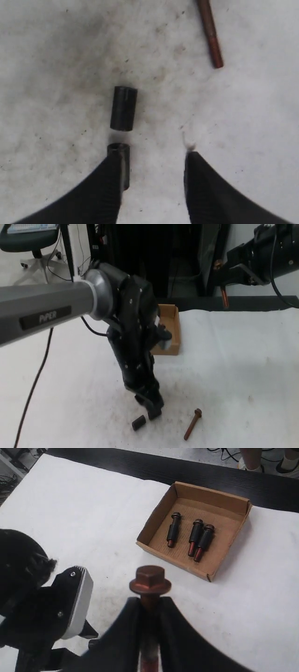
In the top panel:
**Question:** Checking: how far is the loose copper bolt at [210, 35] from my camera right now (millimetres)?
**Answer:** roughly 179 mm

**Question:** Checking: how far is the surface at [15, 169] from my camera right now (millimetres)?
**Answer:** roughly 170 mm

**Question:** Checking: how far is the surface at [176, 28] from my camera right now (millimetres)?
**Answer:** roughly 182 mm

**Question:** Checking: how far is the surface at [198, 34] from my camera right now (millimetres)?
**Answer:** roughly 186 mm

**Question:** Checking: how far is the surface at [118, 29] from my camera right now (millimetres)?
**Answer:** roughly 172 mm

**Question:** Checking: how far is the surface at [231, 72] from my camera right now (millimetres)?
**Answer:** roughly 196 mm

